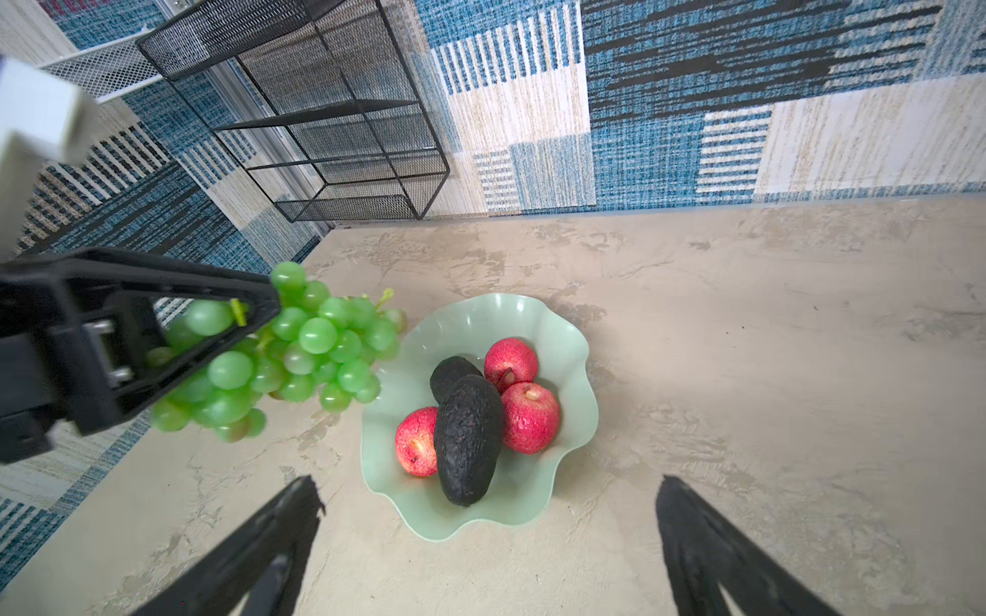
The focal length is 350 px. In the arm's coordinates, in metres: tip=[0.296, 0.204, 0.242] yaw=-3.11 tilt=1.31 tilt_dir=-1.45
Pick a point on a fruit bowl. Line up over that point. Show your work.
Fruit bowl: at (571, 341)
Where the gripper would land: below the picture
Error right in the picture ≈ 0.036 m
Error up in the picture ≈ 0.182 m
Picture right, in the arm's axes = (cos(yaw), sin(yaw)) = (cos(-3.11), sin(-3.11)) = (-1.000, -0.032)
Picture up, in the arm's axes = (-sin(yaw), cos(yaw)) = (0.032, -1.000)
Move = error right * picture right + error up * picture up = 0.036 * (-1.000, -0.032) + 0.182 * (0.032, -1.000) = (-0.030, -0.183) m
New position = tip + move = (0.296, 0.204) + (-0.030, -0.183) = (0.266, 0.021) m
Distance to move = sqrt((-0.030)^2 + (-0.183)^2) = 0.185 m
Lined up before moving (within 0.02 m)? 0.185 >= 0.02, so no
